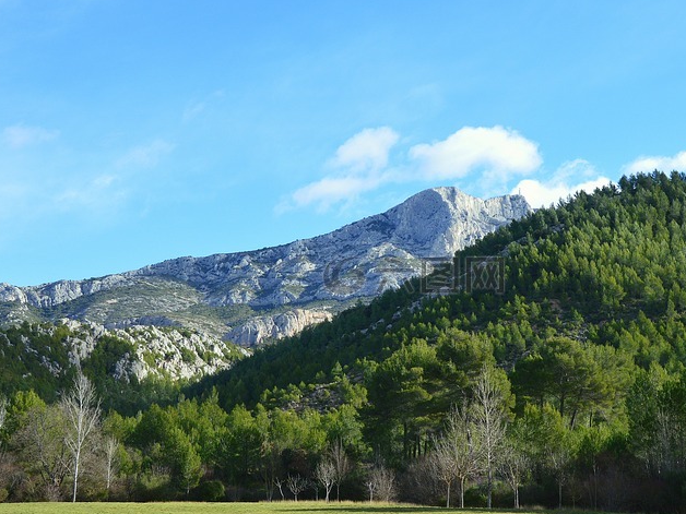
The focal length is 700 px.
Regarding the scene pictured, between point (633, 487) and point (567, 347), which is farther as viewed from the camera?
point (567, 347)

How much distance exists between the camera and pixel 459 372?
69.3 metres

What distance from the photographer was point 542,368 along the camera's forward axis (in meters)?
74.7

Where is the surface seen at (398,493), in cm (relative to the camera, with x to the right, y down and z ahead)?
(527, 2248, 6573)

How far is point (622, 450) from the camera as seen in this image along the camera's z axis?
60.3m

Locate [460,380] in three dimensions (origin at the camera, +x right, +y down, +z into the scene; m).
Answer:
(11.80, 12.42, 69.29)

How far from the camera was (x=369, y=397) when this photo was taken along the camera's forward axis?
74.2m

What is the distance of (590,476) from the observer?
58.2 meters

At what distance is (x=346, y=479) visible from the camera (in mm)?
73924

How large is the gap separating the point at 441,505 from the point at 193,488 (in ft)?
110

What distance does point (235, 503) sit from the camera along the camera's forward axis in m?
62.4

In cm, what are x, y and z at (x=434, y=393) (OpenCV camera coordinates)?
(936, 1400, 7082)

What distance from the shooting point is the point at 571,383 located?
7455cm

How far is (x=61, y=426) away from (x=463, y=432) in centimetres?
4595

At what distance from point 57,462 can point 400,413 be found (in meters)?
37.0

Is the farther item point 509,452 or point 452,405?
point 452,405

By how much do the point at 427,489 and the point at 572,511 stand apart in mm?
16311

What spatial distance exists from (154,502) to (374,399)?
23.1m

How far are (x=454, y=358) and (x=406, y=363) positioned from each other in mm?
5440

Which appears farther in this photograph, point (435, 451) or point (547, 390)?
point (547, 390)

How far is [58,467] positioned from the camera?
7719 centimetres
